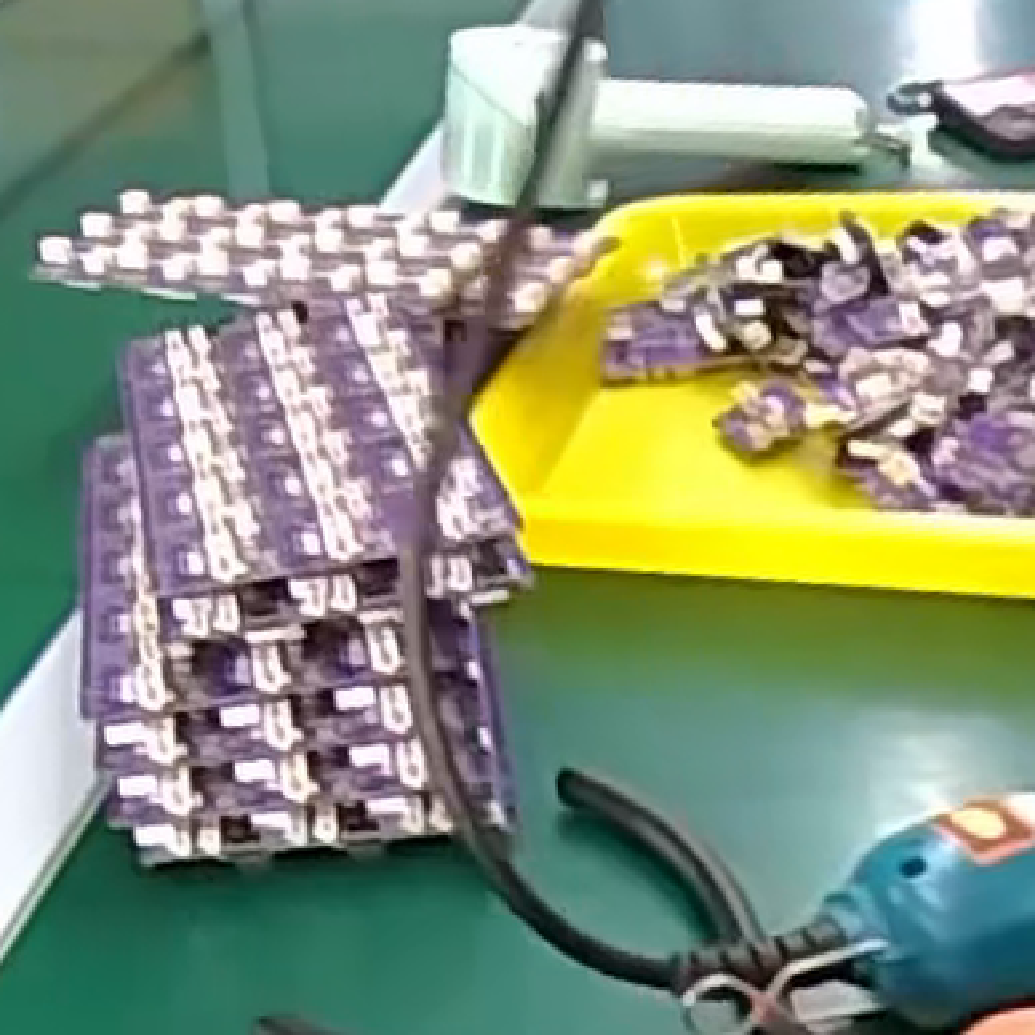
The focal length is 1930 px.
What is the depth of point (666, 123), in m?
0.794
